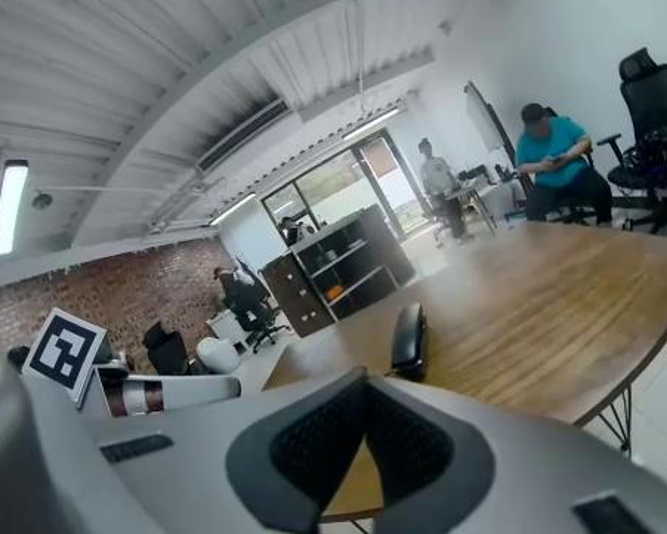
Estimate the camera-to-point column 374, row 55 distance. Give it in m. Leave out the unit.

2.09

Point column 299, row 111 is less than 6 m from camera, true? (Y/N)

Y.

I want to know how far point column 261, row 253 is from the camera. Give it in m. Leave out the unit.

4.34

